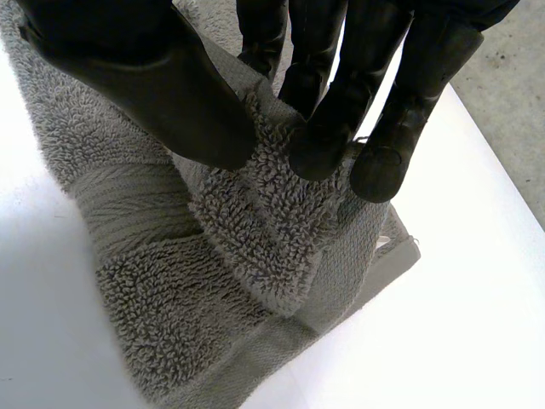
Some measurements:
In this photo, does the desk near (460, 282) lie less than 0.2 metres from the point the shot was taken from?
no
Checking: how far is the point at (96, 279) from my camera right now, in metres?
0.132 metres
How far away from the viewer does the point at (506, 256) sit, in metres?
0.373 metres
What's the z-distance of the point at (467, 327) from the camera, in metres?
0.268 metres
